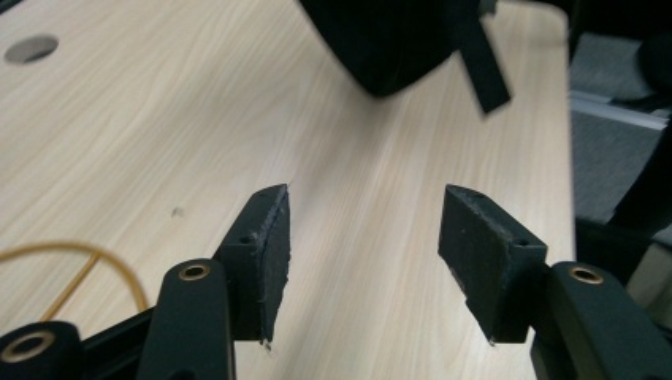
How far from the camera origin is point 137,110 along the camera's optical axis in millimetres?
300

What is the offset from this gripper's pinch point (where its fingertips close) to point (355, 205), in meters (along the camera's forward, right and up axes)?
(0.132, 0.004, -0.003)

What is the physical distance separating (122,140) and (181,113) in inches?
2.01

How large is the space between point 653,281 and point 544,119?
0.17 m

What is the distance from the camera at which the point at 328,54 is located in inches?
13.41

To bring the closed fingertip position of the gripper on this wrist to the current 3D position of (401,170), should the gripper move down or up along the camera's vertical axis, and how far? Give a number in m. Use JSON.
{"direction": "up", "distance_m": 0.023}

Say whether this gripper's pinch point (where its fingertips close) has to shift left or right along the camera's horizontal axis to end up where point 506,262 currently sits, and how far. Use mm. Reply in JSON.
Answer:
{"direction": "right", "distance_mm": 26}

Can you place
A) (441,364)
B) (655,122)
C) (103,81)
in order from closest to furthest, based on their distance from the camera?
(441,364)
(103,81)
(655,122)

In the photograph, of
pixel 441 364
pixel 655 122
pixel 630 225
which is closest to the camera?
pixel 441 364

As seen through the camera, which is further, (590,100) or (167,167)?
(590,100)

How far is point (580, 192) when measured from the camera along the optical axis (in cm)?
107.0

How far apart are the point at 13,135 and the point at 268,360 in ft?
0.94

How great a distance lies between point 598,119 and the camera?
4.082 feet

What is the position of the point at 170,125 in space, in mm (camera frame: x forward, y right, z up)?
(288, -140, 54)

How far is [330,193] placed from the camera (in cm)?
25.1

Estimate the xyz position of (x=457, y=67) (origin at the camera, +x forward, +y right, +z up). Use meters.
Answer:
(0.330, 0.116, 0.119)

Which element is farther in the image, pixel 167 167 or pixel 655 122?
pixel 655 122

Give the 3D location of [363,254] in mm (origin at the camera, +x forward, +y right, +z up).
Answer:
(225, 18, -42)

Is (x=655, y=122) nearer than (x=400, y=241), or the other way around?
(x=400, y=241)

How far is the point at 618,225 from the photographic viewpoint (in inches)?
19.53

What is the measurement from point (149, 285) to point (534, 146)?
29.9 centimetres

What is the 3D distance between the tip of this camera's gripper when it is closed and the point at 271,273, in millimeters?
43

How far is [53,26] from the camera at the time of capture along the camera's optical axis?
375mm

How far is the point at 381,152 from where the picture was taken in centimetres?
27.2

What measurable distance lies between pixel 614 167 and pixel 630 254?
0.99m

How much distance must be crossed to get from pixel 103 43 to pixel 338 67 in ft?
0.82

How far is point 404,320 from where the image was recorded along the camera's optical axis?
20.2 centimetres
